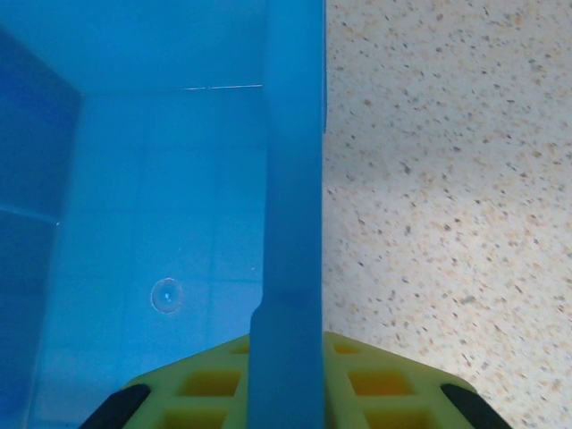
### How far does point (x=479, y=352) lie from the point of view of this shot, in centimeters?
That's 17.7 centimeters.

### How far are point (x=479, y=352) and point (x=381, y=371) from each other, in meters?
Estimated: 0.139 meters.

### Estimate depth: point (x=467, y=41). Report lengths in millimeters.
187 millimeters, roughly.

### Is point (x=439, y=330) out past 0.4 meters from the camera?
No.

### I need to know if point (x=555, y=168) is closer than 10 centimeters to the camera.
No.

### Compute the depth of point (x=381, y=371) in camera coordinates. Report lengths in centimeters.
About 7.0 centimeters.

